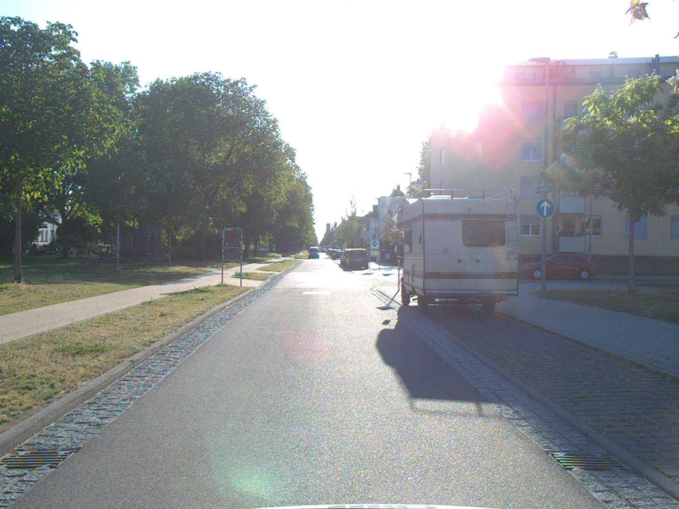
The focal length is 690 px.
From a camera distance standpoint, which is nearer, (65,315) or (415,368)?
(415,368)

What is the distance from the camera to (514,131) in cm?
5226

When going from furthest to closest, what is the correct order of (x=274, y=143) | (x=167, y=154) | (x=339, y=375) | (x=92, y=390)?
(x=274, y=143) > (x=167, y=154) > (x=339, y=375) > (x=92, y=390)

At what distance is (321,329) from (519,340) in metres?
3.66

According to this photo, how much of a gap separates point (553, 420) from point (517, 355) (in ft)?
12.2

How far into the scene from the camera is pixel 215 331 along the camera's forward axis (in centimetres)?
1292

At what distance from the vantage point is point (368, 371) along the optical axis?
28.8ft

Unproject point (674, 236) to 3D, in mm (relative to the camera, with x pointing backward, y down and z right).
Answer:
(-50679, -1239, 24938)

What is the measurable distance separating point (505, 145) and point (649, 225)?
12066mm

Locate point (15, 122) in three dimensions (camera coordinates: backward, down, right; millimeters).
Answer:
(-18004, -3288, -8480)

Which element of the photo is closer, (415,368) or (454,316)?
(415,368)

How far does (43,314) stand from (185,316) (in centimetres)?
280

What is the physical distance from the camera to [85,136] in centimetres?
1959

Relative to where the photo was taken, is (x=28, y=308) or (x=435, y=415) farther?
(x=28, y=308)

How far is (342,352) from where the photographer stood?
10.3m

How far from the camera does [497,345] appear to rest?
1125cm

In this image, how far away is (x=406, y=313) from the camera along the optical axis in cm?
1695

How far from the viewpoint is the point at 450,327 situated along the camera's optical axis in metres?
13.8

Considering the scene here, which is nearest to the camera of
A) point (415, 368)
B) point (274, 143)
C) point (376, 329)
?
point (415, 368)

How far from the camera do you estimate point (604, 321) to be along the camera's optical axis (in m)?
13.9

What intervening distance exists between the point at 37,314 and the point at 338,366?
25.1 ft

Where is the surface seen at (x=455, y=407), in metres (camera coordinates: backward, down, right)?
(-6.96, 1.48, 1.18)

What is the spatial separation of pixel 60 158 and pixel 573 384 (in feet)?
53.9
